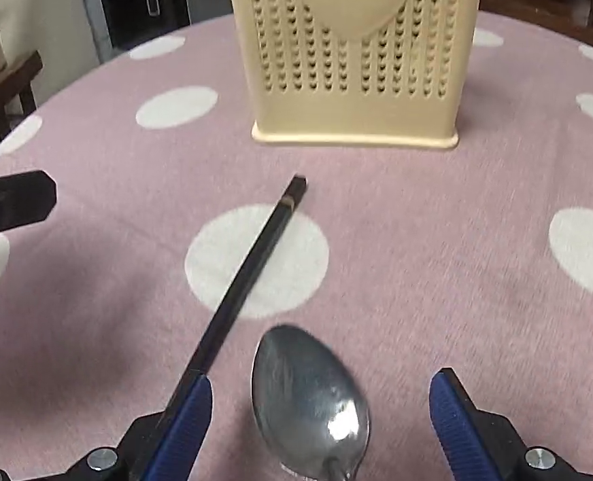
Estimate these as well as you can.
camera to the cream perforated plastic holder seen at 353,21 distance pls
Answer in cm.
roughly 19.8 cm
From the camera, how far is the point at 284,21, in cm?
roughly 20.4 cm
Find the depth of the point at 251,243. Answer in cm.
roughly 20.3 cm
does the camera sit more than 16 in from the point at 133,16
yes
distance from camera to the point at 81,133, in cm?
roughly 31.4 cm
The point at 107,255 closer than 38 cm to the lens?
yes
